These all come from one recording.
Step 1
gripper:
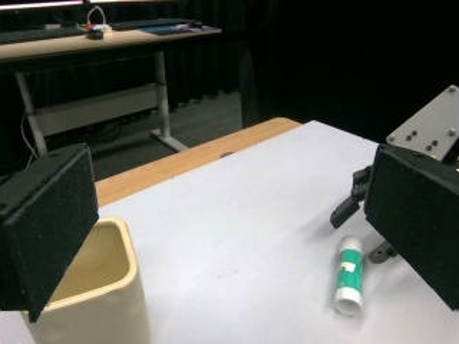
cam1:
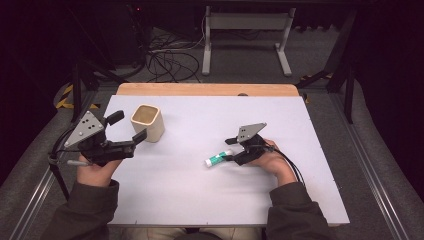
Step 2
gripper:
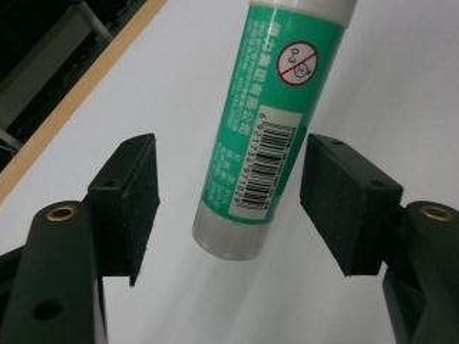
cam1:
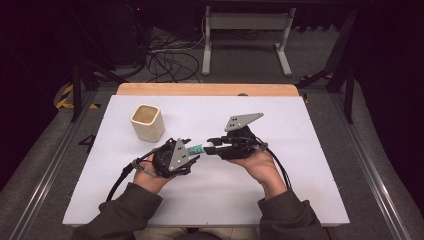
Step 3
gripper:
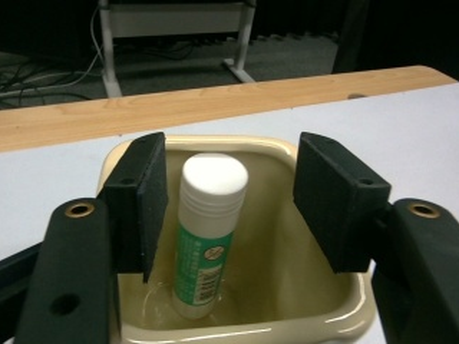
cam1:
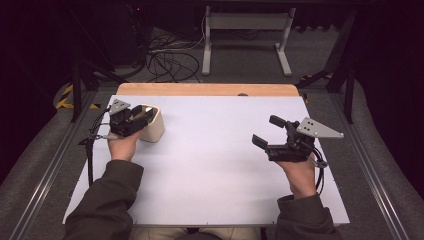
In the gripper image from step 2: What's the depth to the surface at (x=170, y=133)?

I'd estimate 27.5 centimeters.

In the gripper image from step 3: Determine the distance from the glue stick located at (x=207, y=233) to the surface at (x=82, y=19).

It comes to 158.9 centimeters.

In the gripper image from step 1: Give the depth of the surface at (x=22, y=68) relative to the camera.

Somewhere near 91.7 centimeters.

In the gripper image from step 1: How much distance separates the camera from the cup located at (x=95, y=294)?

I'd estimate 19.8 centimeters.

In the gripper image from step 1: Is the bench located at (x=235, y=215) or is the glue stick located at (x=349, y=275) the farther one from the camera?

The bench, by depth.

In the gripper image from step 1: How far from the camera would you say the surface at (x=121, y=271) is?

The depth is 28.1 centimeters.

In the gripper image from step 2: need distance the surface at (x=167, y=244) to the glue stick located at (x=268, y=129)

They're about 14.7 centimeters apart.

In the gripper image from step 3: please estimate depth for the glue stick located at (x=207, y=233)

The camera is 12.6 centimeters from the glue stick located at (x=207, y=233).

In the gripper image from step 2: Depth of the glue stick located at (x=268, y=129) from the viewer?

I'd estimate 9.2 centimeters.

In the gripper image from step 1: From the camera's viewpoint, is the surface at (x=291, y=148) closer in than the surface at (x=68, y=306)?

No

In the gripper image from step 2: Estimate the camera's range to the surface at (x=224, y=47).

Roughly 31.1 centimeters.

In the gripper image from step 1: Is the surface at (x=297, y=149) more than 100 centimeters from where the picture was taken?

No

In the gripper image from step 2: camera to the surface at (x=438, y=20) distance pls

I'd estimate 22.3 centimeters.

